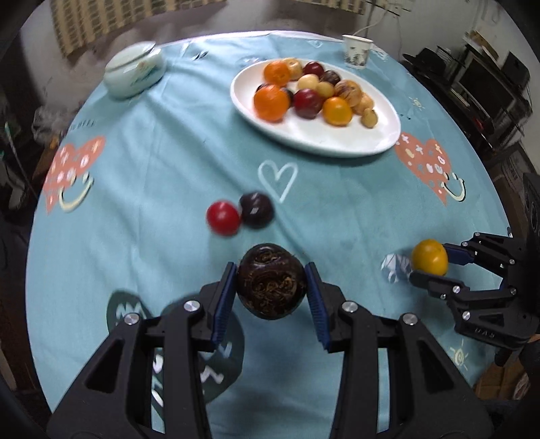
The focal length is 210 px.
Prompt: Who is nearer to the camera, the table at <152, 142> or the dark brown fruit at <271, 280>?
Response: the dark brown fruit

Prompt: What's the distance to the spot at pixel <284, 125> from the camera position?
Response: 248 millimetres

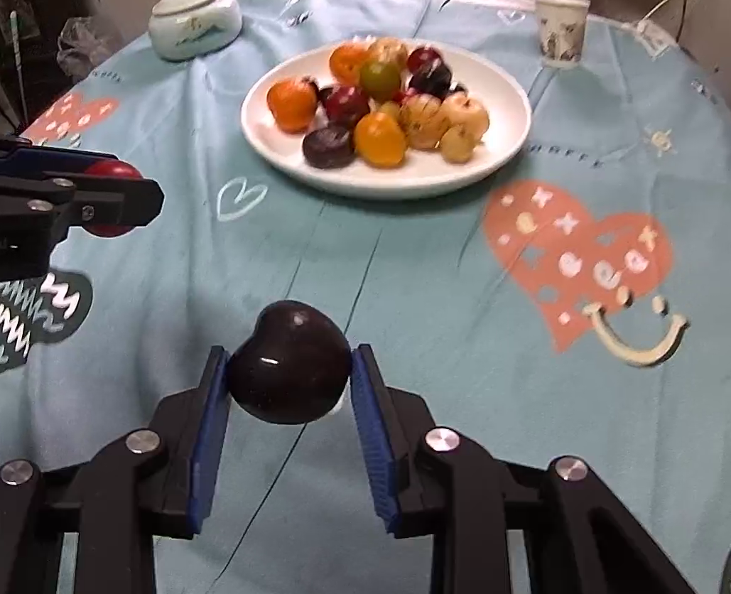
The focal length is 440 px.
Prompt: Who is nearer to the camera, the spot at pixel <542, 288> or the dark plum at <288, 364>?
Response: the dark plum at <288, 364>

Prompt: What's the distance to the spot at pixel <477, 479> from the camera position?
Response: 70 millimetres

